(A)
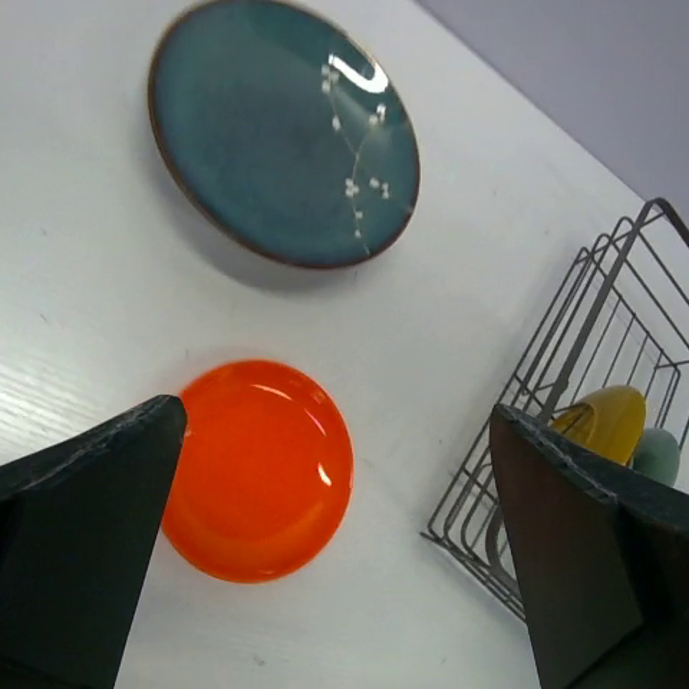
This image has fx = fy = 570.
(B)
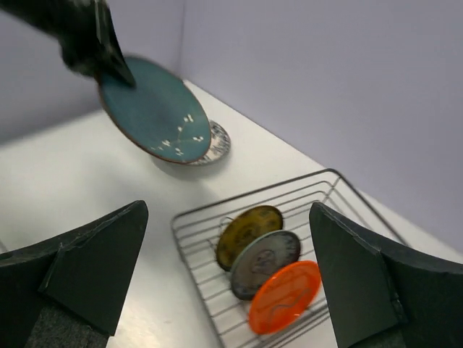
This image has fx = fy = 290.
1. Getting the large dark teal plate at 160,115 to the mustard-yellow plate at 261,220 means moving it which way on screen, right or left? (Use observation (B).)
right
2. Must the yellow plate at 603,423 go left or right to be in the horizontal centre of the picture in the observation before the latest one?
left
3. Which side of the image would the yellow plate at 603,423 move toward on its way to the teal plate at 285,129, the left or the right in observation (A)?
left
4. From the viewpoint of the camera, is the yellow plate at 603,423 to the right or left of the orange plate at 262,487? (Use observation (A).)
right
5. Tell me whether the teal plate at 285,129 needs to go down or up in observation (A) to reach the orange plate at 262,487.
down
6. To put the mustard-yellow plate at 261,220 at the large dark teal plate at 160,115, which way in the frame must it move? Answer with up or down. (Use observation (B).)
up
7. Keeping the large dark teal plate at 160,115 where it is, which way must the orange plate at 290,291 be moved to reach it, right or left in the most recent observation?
left
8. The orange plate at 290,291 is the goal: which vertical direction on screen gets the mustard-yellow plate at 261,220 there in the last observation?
down
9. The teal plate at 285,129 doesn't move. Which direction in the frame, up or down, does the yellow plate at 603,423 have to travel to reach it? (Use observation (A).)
up
